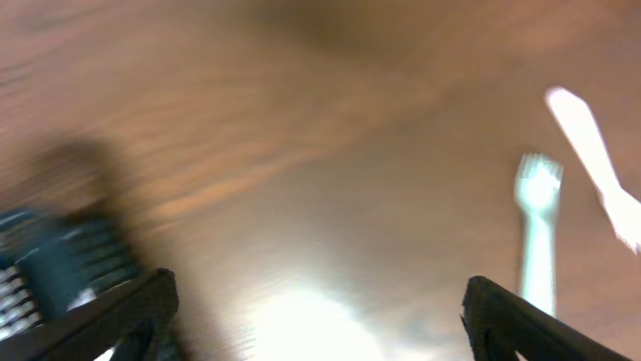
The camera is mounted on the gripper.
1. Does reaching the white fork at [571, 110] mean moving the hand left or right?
right
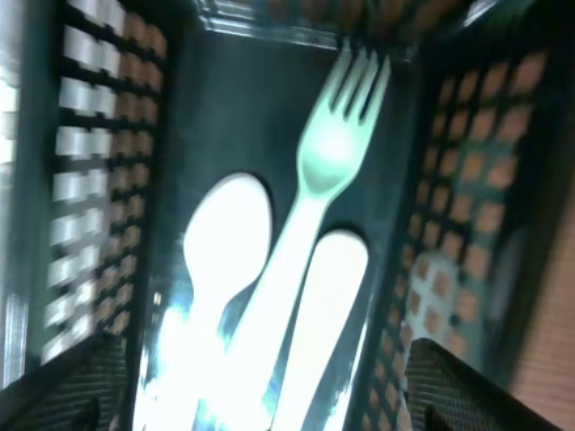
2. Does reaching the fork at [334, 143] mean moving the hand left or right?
right
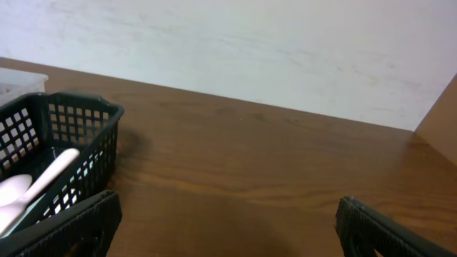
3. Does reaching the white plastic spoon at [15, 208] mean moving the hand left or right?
left
